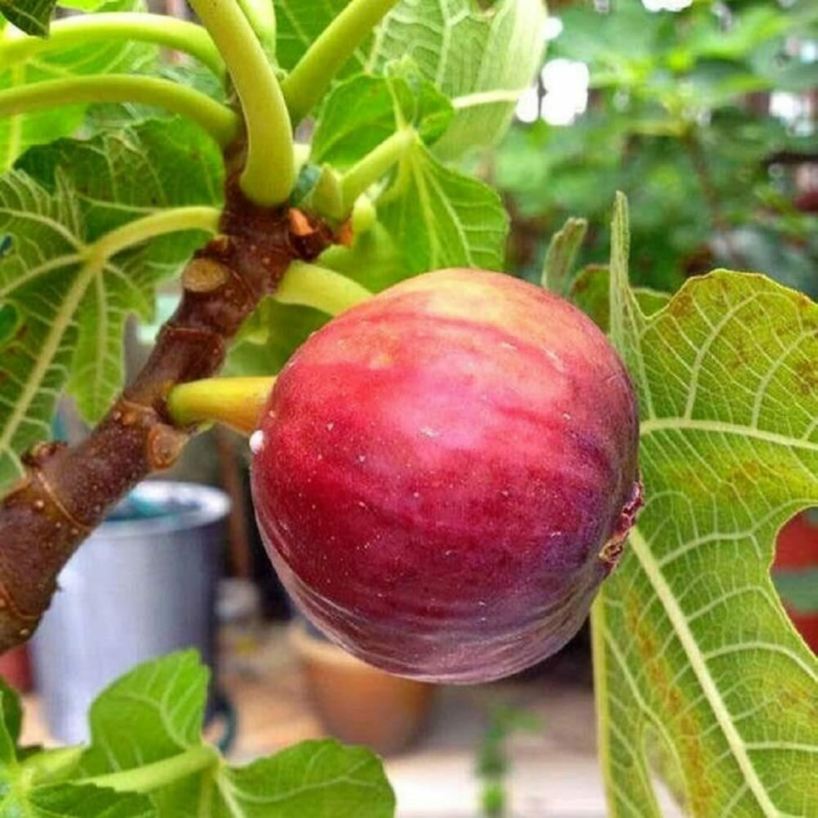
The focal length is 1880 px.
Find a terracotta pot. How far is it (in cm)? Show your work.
Pixel: (360, 694)
Edges: (289, 637), (415, 735)
Span in pixels = sqrt((415 - 289)**2 + (735 - 637)**2) = 160 px
True span ~ 23.0 cm
Depth = focal length * true span / span in pixels = 1880 * 23.0 / 160 = 270.2 cm
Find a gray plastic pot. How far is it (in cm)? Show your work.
Pixel: (131, 598)
Edges: (45, 717), (214, 491)
Span in pixels = sqrt((214 - 45)**2 + (717 - 491)**2) = 282 px
True span ~ 39.1 cm
Depth = focal length * true span / span in pixels = 1880 * 39.1 / 282 = 260.7 cm
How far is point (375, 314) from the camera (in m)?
1.02
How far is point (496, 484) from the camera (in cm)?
98.5
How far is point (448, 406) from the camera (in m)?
0.99
